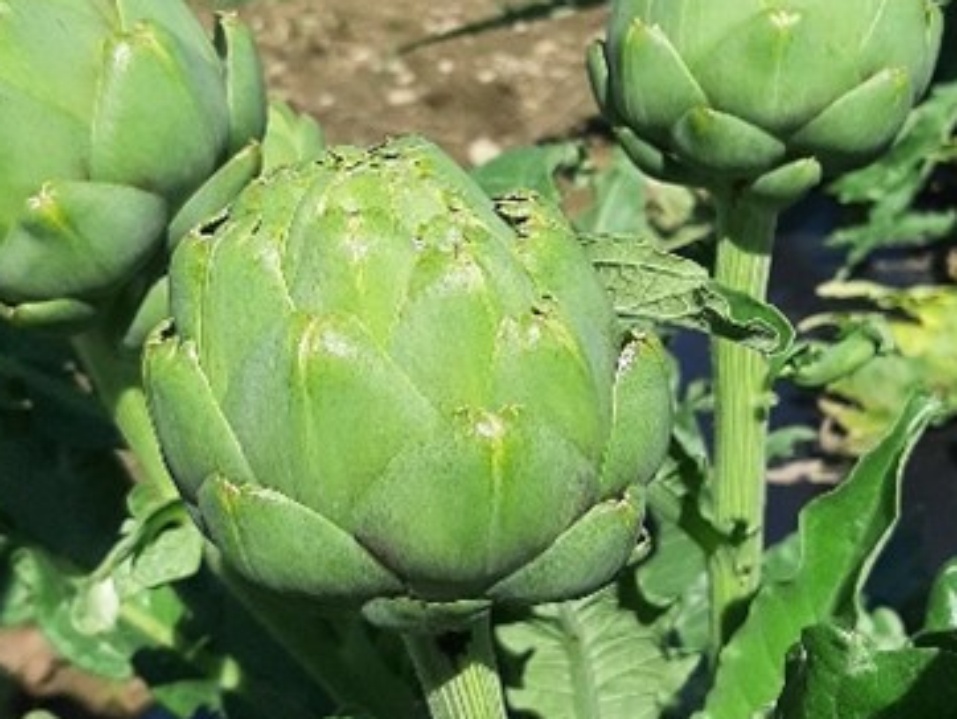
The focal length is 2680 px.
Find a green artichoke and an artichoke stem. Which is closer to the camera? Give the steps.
Green artichoke: pixel (405, 392), depth ~ 47.6 cm
Artichoke stem: pixel (741, 418), depth ~ 64.6 cm
Depths: 47.6 < 64.6
Answer: green artichoke
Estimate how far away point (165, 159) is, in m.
0.572
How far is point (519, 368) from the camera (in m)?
0.477
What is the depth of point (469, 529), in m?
0.481
